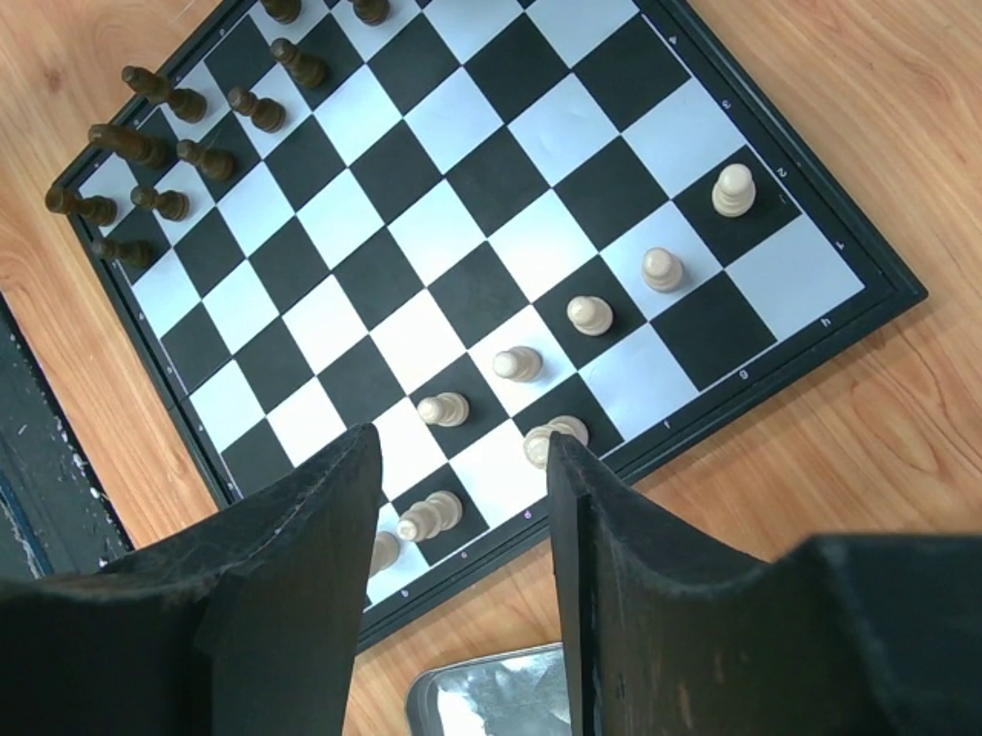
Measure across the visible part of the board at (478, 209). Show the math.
Physical size ≈ 31.4 cm
Edge pixels: (167, 405), (726, 55)
Apparent size = sqrt((726 - 167)^2 + (405 - 55)^2) = 660 px
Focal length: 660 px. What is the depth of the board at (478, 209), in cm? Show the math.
Distance from the camera = focal length * physical size / apparent size = 660 * 31.4 / 660 = 31.4 cm
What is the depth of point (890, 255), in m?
0.239
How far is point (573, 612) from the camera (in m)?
0.096
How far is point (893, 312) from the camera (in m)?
0.239
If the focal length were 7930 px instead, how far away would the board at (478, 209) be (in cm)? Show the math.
Distance from the camera = focal length * physical size / apparent size = 7930 * 31.4 / 660 = 377.3 cm
